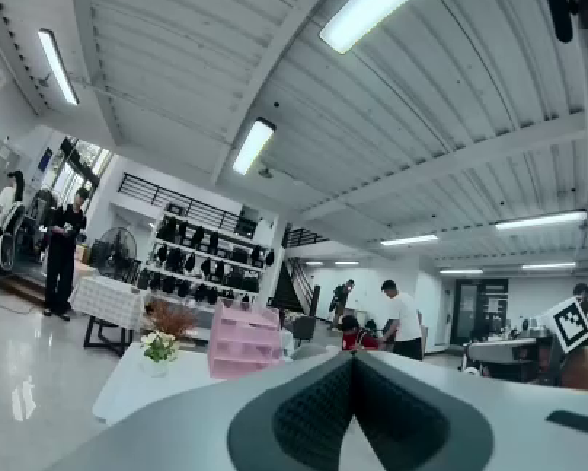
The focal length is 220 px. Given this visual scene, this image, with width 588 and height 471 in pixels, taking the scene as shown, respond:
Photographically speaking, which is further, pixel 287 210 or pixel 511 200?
pixel 287 210

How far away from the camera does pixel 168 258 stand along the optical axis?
10.861 ft

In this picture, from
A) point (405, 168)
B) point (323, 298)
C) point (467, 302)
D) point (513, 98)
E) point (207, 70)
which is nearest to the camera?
point (513, 98)

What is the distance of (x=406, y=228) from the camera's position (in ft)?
13.358

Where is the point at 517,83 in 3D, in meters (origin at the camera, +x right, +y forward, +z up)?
(1.577, 0.933, 1.232)

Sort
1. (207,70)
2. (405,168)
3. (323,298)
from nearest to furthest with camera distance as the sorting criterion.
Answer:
(207,70), (405,168), (323,298)

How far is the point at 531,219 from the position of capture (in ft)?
5.783

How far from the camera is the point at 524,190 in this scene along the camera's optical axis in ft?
5.932

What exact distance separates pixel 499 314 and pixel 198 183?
24.276 feet

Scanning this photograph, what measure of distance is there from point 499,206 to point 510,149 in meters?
1.515

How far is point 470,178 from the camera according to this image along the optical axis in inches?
82.31

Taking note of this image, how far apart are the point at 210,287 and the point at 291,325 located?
4.778ft

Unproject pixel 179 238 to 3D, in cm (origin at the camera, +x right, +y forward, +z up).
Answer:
(-179.1, 342.9, -3.0)

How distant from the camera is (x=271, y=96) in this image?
2.059 m

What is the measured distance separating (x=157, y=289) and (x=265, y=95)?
2.953 m

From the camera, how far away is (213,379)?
75.6 cm

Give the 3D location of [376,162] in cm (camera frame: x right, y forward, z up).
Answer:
(98.5, 253.7, 92.8)

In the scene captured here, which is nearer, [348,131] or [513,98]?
[513,98]

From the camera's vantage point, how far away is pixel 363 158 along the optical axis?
254.5 cm

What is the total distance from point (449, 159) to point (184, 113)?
3.178 meters

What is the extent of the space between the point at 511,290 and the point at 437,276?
2.063 metres

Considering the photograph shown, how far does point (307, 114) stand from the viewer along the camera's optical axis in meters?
2.153

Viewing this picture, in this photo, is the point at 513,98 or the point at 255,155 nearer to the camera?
the point at 513,98
